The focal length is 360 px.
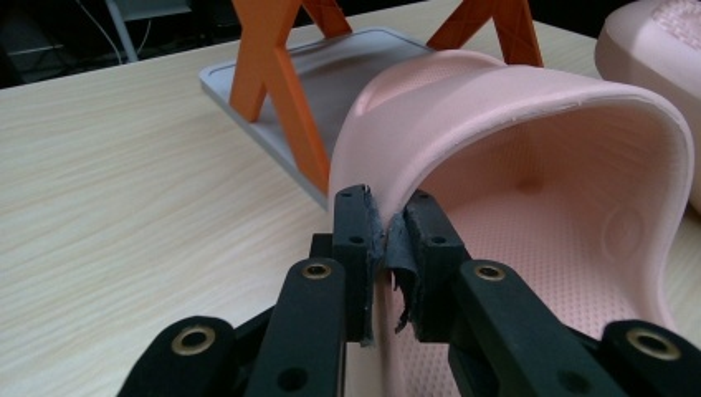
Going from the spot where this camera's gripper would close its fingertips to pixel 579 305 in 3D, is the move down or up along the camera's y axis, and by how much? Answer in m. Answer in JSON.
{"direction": "down", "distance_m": 0.037}

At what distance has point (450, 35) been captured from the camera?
37.2 centimetres

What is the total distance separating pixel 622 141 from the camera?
0.13 meters

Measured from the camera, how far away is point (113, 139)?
0.28 meters

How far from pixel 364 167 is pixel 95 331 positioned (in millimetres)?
148

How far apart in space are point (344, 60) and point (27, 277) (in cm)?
30.9

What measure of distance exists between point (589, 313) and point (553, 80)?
0.326ft

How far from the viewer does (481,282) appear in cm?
6.7

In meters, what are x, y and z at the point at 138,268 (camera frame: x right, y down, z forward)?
(-0.114, 0.038, 0.191)

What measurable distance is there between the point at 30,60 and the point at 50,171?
2.11 m

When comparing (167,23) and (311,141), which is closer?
(311,141)

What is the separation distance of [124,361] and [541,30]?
0.57m

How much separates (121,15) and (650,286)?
2.04 meters

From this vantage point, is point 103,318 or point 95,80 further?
point 95,80

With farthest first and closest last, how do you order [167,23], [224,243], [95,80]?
[167,23]
[95,80]
[224,243]

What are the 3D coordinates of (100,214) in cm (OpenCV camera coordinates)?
(-15.5, 1.0, 22.0)

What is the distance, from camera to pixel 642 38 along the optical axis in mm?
177

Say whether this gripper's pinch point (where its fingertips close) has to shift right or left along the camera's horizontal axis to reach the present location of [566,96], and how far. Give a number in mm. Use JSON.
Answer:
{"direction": "right", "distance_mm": 44}

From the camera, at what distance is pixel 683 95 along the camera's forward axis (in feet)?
0.54

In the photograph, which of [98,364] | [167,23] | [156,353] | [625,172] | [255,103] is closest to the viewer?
[156,353]

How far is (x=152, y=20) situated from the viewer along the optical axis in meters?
1.72

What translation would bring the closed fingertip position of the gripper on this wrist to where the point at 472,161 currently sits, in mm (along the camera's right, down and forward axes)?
(54, -27, 75)

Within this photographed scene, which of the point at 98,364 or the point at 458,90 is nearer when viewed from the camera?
the point at 458,90

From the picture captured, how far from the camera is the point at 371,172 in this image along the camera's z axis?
0.379 ft

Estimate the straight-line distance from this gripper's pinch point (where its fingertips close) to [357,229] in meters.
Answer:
0.03

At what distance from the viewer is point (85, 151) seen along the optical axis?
0.27 meters

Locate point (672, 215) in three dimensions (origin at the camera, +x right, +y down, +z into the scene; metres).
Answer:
(0.114, 0.006, 0.126)
